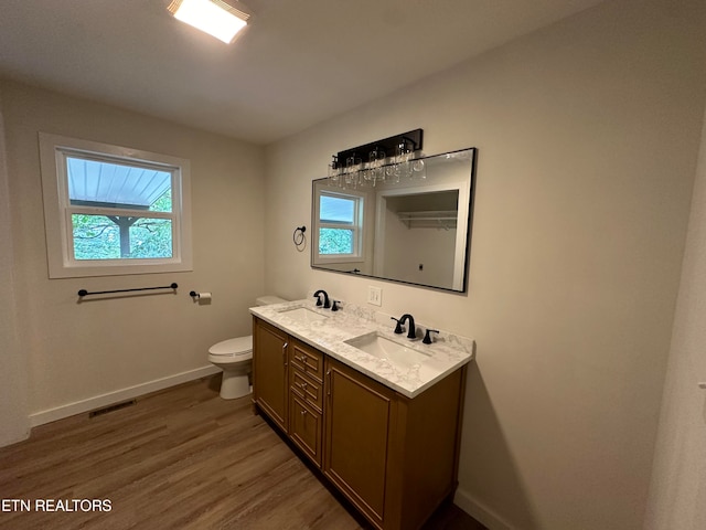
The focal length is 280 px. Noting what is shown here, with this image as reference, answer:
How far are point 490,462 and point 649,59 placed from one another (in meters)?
1.88

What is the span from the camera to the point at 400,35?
1337 millimetres

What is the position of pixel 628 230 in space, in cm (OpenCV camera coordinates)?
(106, -13, 108)

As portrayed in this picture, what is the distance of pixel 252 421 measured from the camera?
2270 mm

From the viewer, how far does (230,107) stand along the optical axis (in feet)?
7.13

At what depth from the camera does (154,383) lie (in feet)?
8.61

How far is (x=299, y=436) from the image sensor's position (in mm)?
1837

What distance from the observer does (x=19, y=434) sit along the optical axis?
1.97 meters

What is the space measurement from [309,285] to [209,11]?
195 cm

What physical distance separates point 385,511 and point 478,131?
1.92 m

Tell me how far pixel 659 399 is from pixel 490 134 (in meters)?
1.31

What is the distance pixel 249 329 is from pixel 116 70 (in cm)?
248

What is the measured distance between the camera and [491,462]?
57.8 inches

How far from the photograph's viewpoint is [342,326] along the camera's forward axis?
76.1 inches

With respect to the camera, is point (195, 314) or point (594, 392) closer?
point (594, 392)

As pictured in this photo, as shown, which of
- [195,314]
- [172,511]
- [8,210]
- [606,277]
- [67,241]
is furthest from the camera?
[195,314]

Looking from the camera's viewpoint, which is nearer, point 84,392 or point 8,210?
point 8,210

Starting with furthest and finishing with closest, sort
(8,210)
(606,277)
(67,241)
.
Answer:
(67,241) > (8,210) > (606,277)

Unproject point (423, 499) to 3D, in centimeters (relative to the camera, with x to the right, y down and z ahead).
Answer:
(34, 114, 136)

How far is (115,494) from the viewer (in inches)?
62.6

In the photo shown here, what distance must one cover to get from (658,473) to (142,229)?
11.6 feet

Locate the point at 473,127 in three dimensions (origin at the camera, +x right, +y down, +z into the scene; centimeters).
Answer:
(65, -74, 150)

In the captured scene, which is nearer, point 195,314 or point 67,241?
point 67,241
